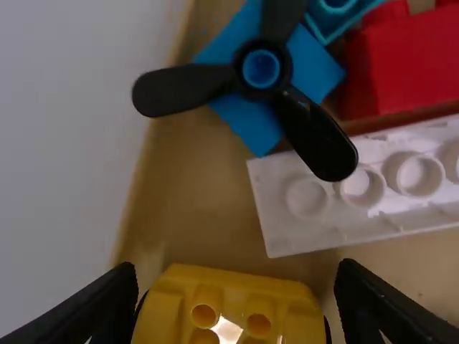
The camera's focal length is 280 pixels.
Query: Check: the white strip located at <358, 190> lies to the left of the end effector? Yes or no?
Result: No.
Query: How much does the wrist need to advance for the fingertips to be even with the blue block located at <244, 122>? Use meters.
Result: 0.006 m.
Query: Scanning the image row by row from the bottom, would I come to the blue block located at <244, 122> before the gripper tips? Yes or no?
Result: No.
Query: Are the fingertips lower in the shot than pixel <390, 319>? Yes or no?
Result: No.
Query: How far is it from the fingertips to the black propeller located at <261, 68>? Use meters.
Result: 0.066 m.
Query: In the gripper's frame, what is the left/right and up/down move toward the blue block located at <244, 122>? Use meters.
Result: Right: 0.002 m; up: 0.052 m.
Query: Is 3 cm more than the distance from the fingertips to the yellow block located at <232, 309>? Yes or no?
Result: Yes.
